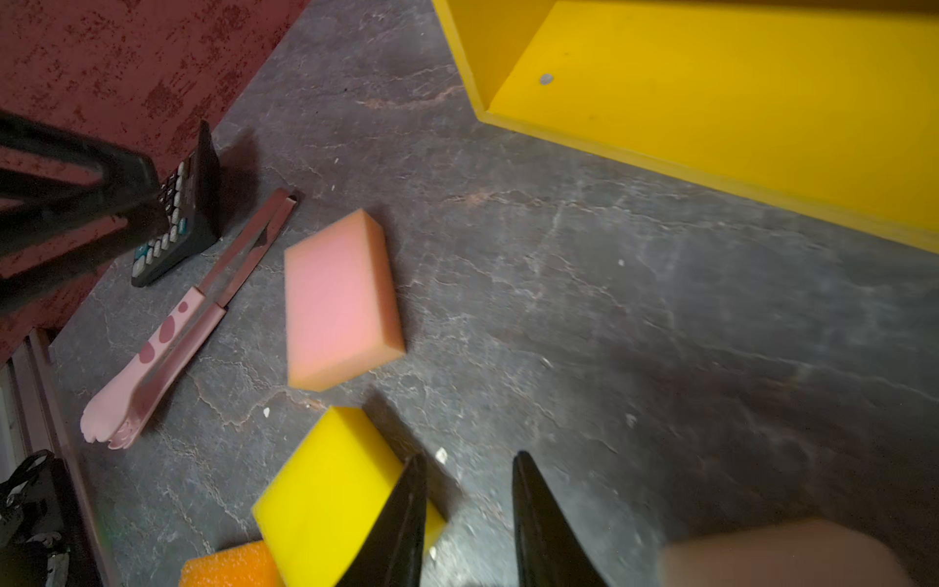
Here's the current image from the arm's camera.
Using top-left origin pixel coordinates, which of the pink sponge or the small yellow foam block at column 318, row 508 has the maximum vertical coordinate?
The small yellow foam block
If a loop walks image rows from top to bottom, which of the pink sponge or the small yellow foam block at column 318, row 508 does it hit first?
The pink sponge
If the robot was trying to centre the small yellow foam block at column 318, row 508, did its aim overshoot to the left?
No
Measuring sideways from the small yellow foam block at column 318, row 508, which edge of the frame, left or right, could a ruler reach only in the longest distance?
Right
